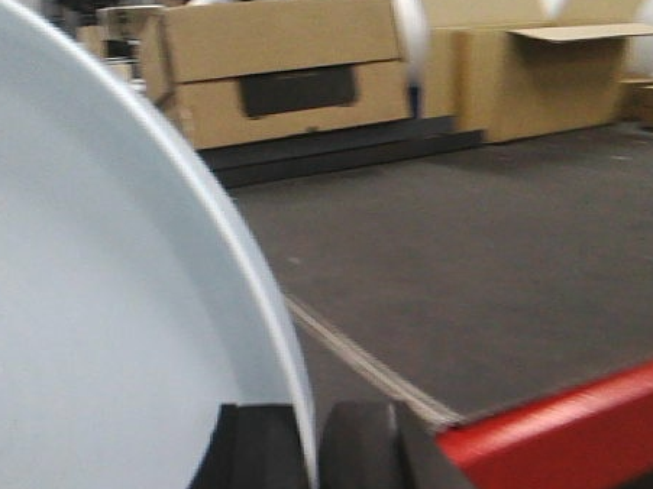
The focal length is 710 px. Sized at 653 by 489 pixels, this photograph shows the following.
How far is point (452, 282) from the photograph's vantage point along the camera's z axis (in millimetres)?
904

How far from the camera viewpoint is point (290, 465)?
9.3 cm

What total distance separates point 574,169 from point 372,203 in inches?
17.08

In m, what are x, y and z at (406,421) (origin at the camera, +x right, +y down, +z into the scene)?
(0.011, 0.025, 0.103)

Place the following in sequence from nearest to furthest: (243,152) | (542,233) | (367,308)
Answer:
(367,308), (542,233), (243,152)

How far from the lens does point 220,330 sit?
127 millimetres

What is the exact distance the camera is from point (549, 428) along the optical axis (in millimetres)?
610

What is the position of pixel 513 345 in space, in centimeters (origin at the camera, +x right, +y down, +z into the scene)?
(18.9, 10.3, 74.1)

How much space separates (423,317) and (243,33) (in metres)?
0.79

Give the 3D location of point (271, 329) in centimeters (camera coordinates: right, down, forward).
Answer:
(-0.9, 1.3, 11.0)

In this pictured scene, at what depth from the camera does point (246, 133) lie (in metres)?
1.41

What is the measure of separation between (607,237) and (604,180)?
1.081 ft

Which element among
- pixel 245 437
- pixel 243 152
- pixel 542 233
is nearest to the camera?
pixel 245 437

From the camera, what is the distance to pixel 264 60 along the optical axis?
140.3 centimetres

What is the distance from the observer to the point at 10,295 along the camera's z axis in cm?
14.2

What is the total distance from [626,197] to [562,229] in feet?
0.69

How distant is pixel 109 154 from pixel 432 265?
0.86 m

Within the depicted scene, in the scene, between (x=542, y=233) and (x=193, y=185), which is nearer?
(x=193, y=185)

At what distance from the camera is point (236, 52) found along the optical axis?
54.38 inches

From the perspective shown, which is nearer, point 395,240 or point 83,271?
point 83,271

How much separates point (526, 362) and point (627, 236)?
415mm

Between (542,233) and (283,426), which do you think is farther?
(542,233)

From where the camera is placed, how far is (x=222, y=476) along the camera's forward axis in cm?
9.0
